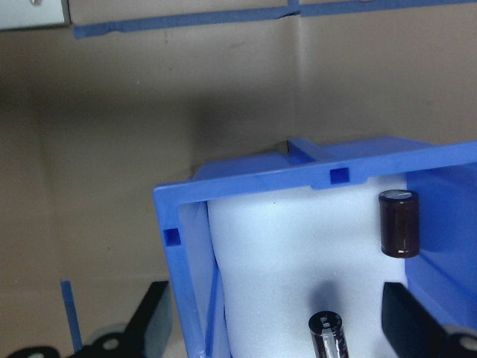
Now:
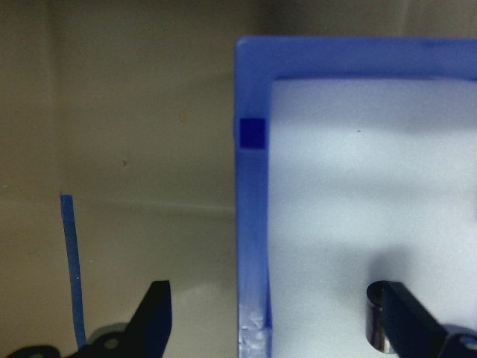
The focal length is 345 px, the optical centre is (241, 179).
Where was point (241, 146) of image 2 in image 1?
[167, 245]
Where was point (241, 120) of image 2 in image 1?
[164, 230]
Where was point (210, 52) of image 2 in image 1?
[162, 161]
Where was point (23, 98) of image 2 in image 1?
[26, 213]
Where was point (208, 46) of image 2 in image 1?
[159, 157]
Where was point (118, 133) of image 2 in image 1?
[101, 227]
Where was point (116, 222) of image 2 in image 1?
[107, 297]
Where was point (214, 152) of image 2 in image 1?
hidden
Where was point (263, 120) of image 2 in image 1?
[176, 229]
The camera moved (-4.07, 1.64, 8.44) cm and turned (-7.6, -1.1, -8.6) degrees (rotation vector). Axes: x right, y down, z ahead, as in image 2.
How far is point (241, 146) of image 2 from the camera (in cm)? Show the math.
Match in image 1: (167, 245)
Lens distortion: small
Without the rotation = (167, 245) rotated by (7.6, 1.1, 8.6) degrees = (169, 187)
Shift in x = 169 - 241 = -72 px
Pixels from centre = 169 - 241 = -72 px
Depth = (focal length · move right - pixels from centre · move ahead) / shift = (345 · (-4.07) - (-72) · 8.44) / (-72) = (-1404.15 - (-607.68)) / (-72) = -796.47 / (-72) = 11.1 cm
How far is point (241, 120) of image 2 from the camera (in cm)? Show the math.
Match in image 1: (164, 230)
Lens distortion: small
Without the rotation = (164, 230) rotated by (7.6, 1.1, 8.6) degrees = (168, 173)
Shift in x = 168 - 241 = -73 px
Pixels from centre = 168 - 241 = -73 px
Depth = (focal length · move right - pixels from centre · move ahead) / shift = (345 · (-4.07) - (-73) · 8.44) / (-73) = (-1404.15 - (-616.12)) / (-73) = -788.03 / (-73) = 10.8 cm
